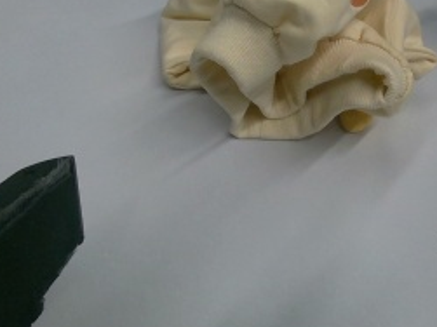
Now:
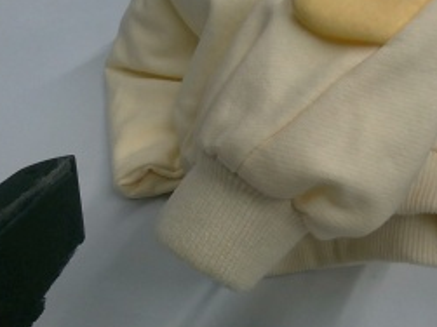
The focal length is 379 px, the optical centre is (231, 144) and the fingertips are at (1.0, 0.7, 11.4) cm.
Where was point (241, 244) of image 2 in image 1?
[242, 48]
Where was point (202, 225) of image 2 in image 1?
[222, 37]
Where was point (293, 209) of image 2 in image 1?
[273, 34]
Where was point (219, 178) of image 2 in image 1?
[233, 14]
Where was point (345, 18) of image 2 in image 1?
out of view
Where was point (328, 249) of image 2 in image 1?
[306, 120]
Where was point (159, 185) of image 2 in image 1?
[192, 80]
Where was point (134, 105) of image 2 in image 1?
[181, 33]
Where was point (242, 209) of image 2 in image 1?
[244, 30]
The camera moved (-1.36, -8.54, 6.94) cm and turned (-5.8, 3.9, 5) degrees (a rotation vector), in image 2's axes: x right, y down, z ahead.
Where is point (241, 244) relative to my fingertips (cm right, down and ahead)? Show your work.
Same point in image 1: (242, 48)
Lens distortion: small
Corrected for the turn = (242, 48) rotated by (5.8, -3.9, -5) degrees = (206, 6)
Shift in y = 6 - 244 = -238 px
Pixels from centre = 6 - 144 = -138 px
Depth = (focal length * move down - pixels from centre * move ahead) / shift = (379 * (-8.54) - (-138) * 6.94) / (-238) = (-3236.66 - (-957.72)) / (-238) = -2278.94 / (-238) = 9.6 cm
Right of the camera = (x - centre x) * depth / focal length = (241 - 231) * 9.6 / 379 = 0.3 cm
Down from the camera = (y - centre y) * depth / focal length = (244 - 144) * 9.6 / 379 = 2.5 cm
From the fingertips = (right, down, depth) - fingertips = (0.3, 2.5, 9.6) - (1.0, 0.7, 11.4) = (-0.7, 1.8, -1.8) cm
Between the fingers? maybe
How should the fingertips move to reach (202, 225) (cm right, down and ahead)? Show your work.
Same point in image 1: (222, 37)
Lens distortion: small
Corrected for the turn = (222, 37) rotated by (5.8, -3.9, -5) degrees = (184, -4)
Shift in y = -4 - 225 = -229 px
Pixels from centre = -4 - 144 = -148 px
Depth = (focal length * move down - pixels from centre * move ahead) / shift = (379 * (-8.54) - (-148) * 6.94) / (-229) = (-3236.66 - (-1027.12)) / (-229) = -2209.54 / (-229) = 9.6 cm
Right of the camera = (x - centre x) * depth / focal length = (202 - 231) * 9.6 / 379 = -0.7 cm
Down from the camera = (y - centre y) * depth / focal length = (225 - 144) * 9.6 / 379 = 2.1 cm
From the fingertips = (right, down, depth) - fingertips = (-0.7, 2.1, 9.6) - (1.0, 0.7, 11.4) = (-1.7, 1.4, -1.8) cm
Between the fingers? yes
